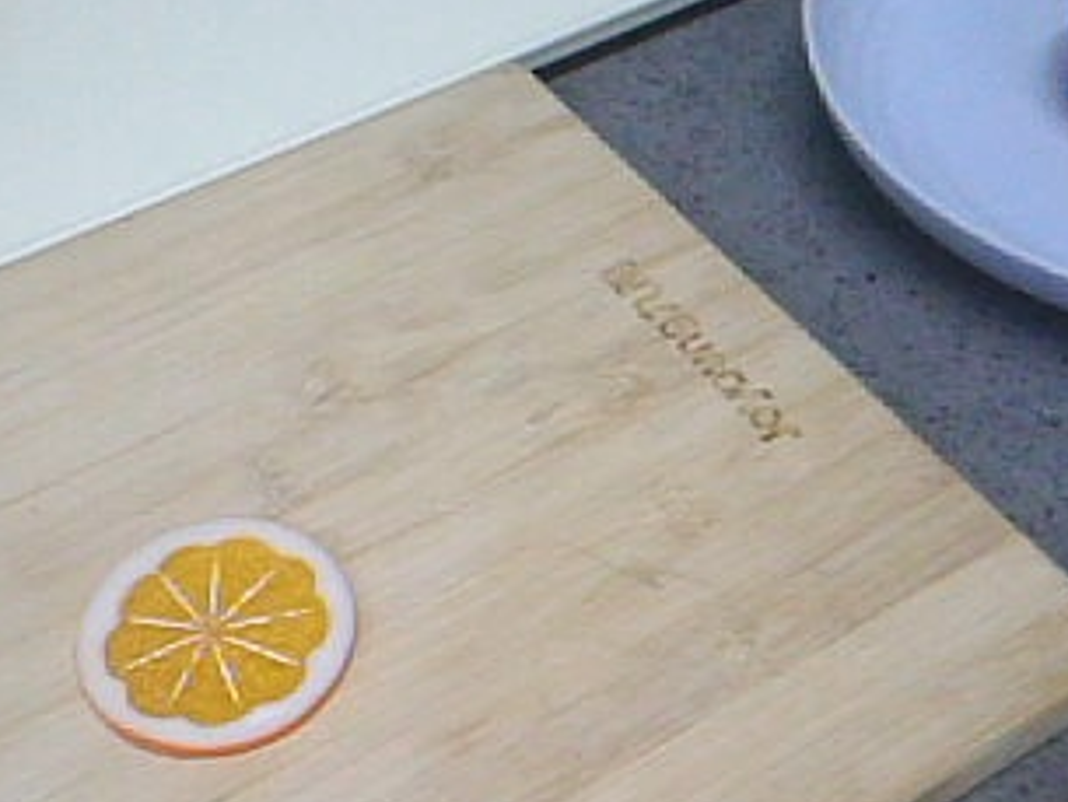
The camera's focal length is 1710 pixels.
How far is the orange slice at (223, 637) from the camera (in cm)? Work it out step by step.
Physical size: about 5.6 cm
Opposite edges: (78, 637), (351, 637)
Size in the image = 351 - 78 = 273 px
Depth = focal length * physical size / size in the image = 1710 * 5.6 / 273 = 35.1 cm
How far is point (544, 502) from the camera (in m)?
0.38
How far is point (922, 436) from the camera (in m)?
0.40
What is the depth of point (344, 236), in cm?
43.8
